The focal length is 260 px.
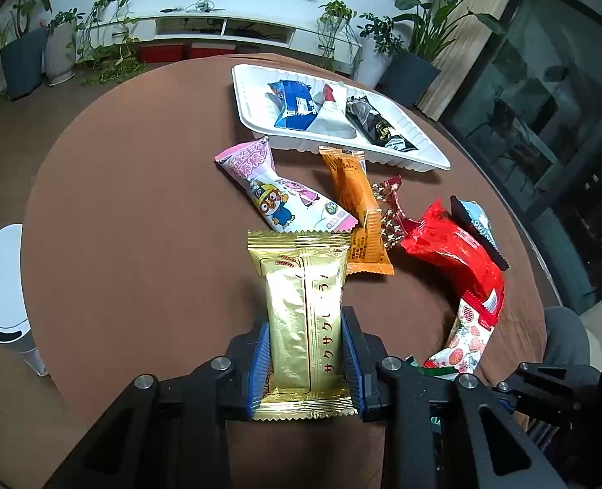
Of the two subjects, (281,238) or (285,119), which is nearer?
(281,238)

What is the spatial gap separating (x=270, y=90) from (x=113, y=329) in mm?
345

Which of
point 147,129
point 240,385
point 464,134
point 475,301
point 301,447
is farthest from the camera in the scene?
point 464,134

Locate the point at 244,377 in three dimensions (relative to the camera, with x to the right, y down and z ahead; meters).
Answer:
(-0.018, 0.043, 0.075)

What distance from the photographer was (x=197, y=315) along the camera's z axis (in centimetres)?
13.4

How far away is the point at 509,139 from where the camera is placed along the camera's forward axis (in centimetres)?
177.8

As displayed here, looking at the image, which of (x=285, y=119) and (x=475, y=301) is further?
(x=285, y=119)

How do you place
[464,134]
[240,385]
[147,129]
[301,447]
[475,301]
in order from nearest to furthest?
[240,385], [301,447], [475,301], [147,129], [464,134]

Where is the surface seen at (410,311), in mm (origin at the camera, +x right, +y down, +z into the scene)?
(80, 49, 173)

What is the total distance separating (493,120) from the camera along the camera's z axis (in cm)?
188.3

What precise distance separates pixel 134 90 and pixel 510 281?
0.55 m

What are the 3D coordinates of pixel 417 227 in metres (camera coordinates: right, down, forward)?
(0.087, -0.013, 0.181)

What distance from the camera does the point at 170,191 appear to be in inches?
6.97

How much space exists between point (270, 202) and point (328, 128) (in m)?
0.11

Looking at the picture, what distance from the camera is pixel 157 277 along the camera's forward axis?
13.9 cm

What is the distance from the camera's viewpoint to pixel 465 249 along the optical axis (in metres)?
0.17

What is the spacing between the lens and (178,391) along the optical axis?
6.6cm

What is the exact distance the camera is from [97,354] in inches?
3.96

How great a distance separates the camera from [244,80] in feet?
1.00

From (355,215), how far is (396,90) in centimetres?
221.4

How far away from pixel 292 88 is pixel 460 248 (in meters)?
0.24

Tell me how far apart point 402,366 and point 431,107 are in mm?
2751

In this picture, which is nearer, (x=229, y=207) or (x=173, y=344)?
(x=173, y=344)
